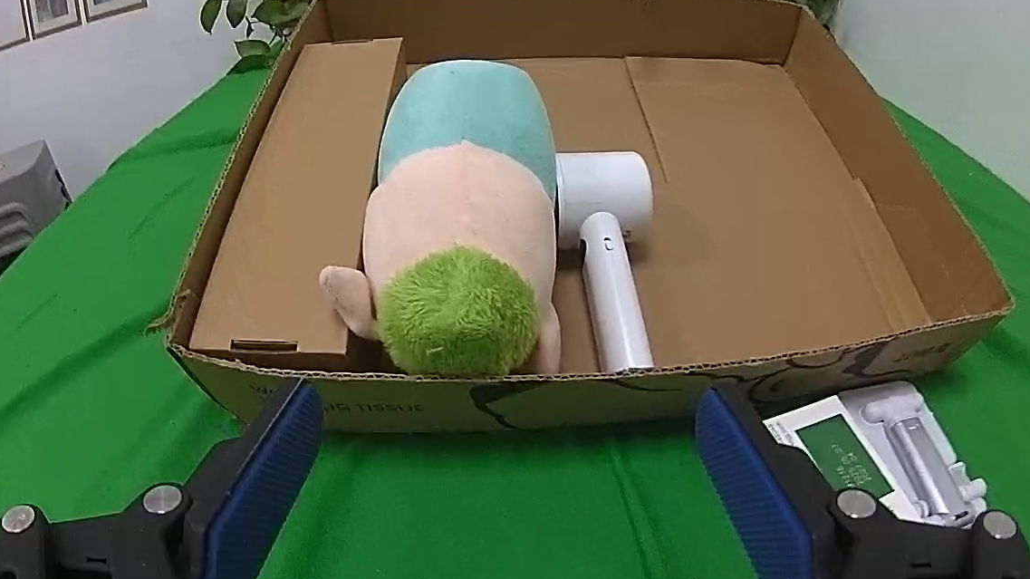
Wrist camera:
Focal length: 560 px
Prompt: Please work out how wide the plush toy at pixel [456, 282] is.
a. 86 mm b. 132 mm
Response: a

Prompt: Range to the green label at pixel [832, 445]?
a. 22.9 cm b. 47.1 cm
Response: a

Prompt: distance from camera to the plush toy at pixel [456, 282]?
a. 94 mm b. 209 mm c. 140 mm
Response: b

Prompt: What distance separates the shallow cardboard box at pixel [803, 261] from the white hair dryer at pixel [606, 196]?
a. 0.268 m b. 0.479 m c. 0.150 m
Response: c

